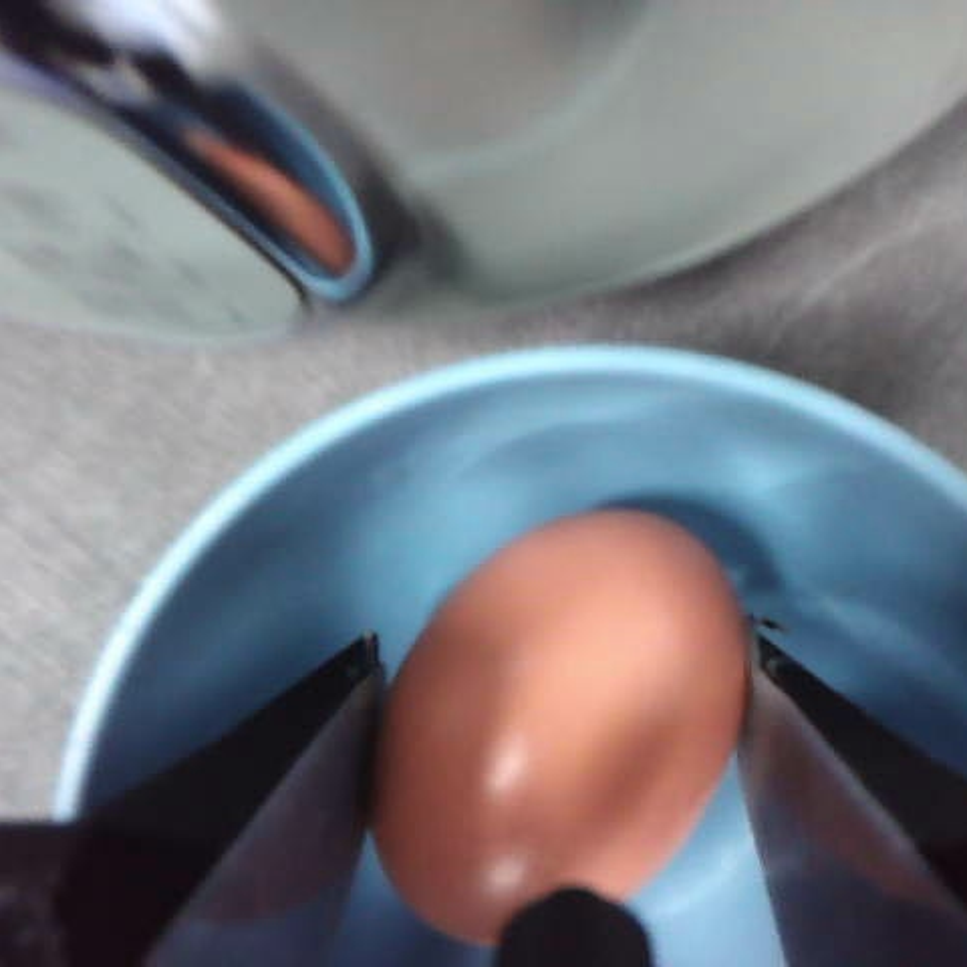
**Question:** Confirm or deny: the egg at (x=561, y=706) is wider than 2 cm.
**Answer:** yes

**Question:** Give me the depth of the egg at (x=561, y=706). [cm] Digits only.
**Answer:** 10.2

